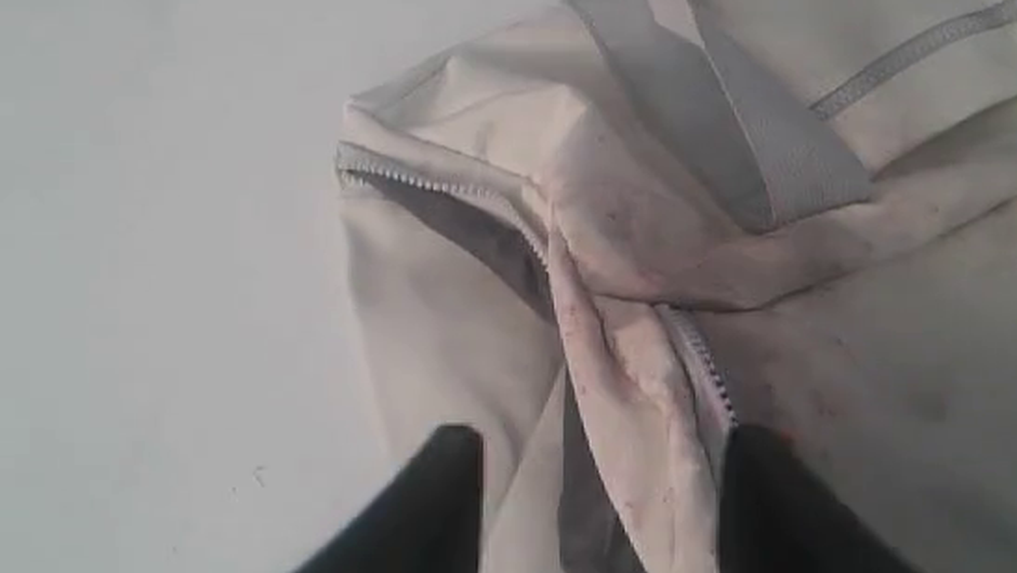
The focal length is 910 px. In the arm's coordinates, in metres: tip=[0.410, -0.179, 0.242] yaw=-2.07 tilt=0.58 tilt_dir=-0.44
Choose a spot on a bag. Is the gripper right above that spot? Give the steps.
Bag: at (828, 177)
Going straight down, the gripper lands at: (614, 462)
Error right in the picture ≈ 0.075 m
Error up in the picture ≈ 0.097 m
Picture right, in the arm's axes = (cos(yaw), sin(yaw)) = (cos(-2.07), sin(-2.07)) = (-0.479, -0.878)
Picture up, in the arm's axes = (-sin(yaw), cos(yaw)) = (0.878, -0.479)
Move = error right × picture right + error up × picture up = 0.075 × (-0.479, -0.878) + 0.097 × (0.878, -0.479) = (0.049, -0.112) m
Goal = tip + move = (0.410, -0.179) + (0.049, -0.112) = (0.459, -0.291) m
Length of the move = √(0.049² + (-0.112)²) = 0.122 m
Lined up (within 0.02 m)? 0.122 ≥ 0.02, so no
